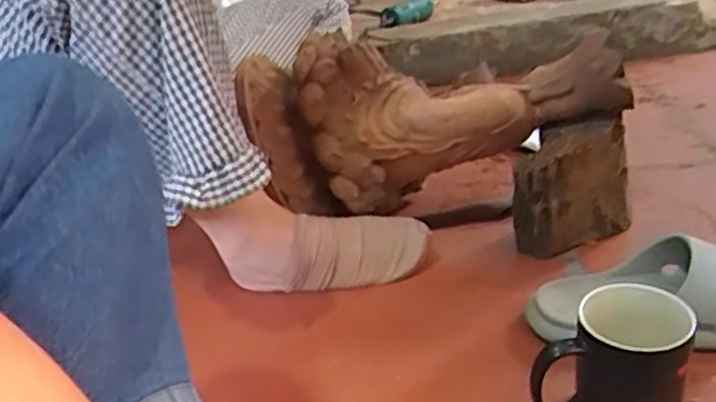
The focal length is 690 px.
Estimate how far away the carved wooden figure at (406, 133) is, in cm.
75.0
